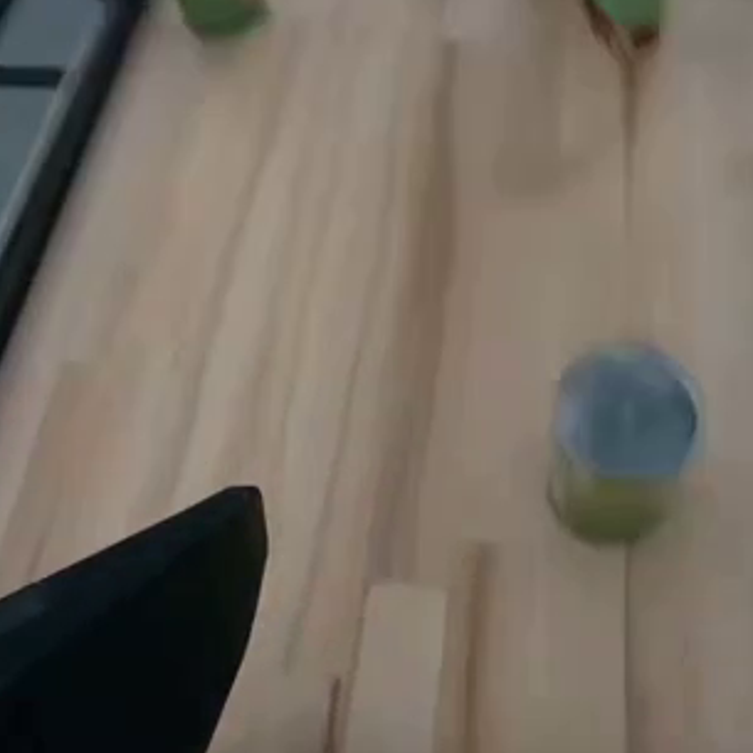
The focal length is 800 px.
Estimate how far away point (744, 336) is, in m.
0.49
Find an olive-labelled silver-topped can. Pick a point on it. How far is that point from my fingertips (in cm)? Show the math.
Where the fingertips would meet: at (561, 537), depth ~ 11.0 cm
Olive-labelled silver-topped can: at (625, 418), depth ~ 36.3 cm
Forward = object depth - fingertip depth = 36.3 - 11.0 = 25.3 cm
Right of the fingertips ~ 5.3 cm
Down from the fingertips ~ -1.0 cm
Straight-line distance = sqrt(forward**2 + right**2 + down**2) = sqrt(25.3**2 + 5.3**2 + (-1.0)**2) = 25.9 cm
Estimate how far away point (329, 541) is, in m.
0.44
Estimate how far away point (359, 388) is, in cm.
48.1
